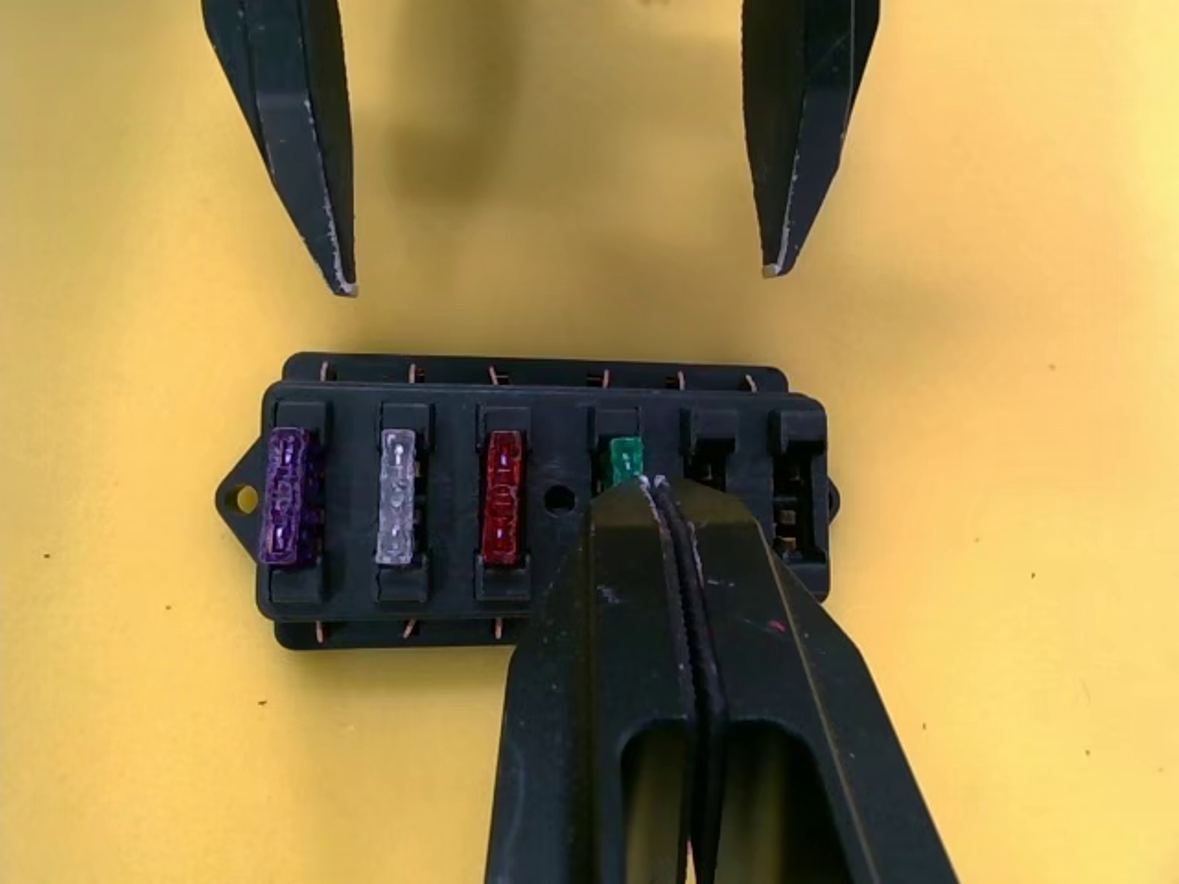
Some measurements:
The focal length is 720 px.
Reply with right or left: which side of the black fuse box located at (726, 428) is the purple fuse located at (288, 544) on in the image? Left
To reach the black fuse box located at (726, 428), does the red fuse located at (505, 442) need to go left or right, judging by the image? Right
Please state how far the red fuse located at (505, 442) has to travel left/right, up/down and forward/back, in directions relative to the camera, to get to the green fuse located at (629, 446). 1.9cm to the right, 0.1cm down, 0.3cm forward
